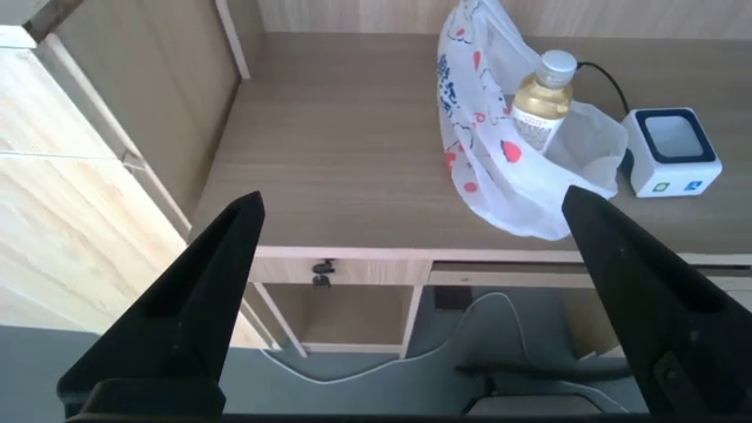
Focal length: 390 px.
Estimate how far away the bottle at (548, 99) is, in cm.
39.0
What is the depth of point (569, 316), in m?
1.027
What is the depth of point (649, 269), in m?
0.088
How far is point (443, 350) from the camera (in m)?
1.001
